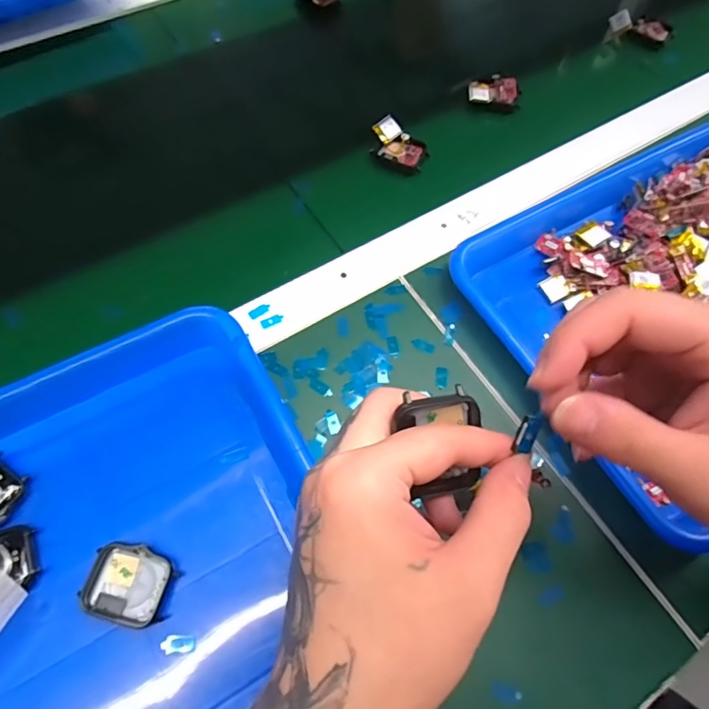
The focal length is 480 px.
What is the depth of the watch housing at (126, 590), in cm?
27.2
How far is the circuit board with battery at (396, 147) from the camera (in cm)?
43.9
